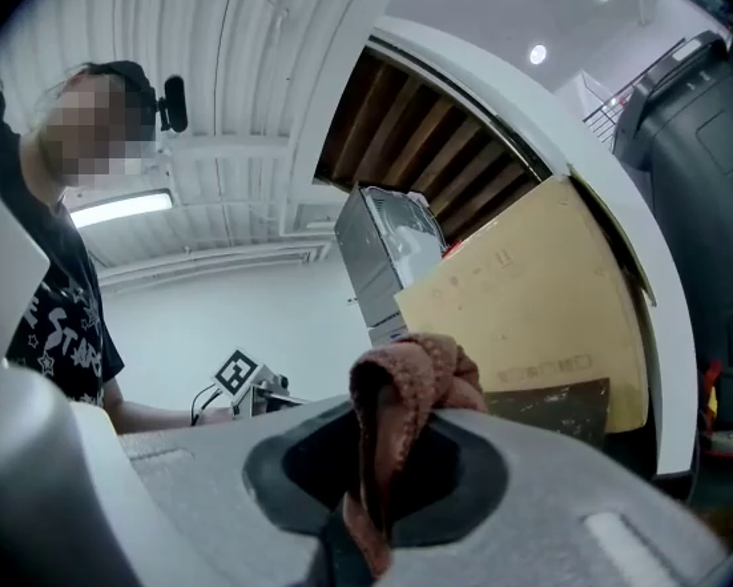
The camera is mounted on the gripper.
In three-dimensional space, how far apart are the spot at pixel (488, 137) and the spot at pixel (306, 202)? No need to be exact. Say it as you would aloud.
one hundred eighty-seven centimetres
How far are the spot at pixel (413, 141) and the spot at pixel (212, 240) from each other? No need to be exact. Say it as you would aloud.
two hundred sixty-one centimetres
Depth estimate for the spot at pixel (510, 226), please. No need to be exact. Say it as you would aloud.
thirty-one centimetres
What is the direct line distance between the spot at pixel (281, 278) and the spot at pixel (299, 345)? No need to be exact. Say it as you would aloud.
ninety-nine centimetres
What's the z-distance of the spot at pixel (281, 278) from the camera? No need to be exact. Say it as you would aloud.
two hundred seventy-eight centimetres
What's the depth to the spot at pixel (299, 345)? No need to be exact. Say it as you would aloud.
two hundred fifty-five centimetres
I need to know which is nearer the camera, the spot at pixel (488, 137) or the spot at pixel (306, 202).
the spot at pixel (488, 137)
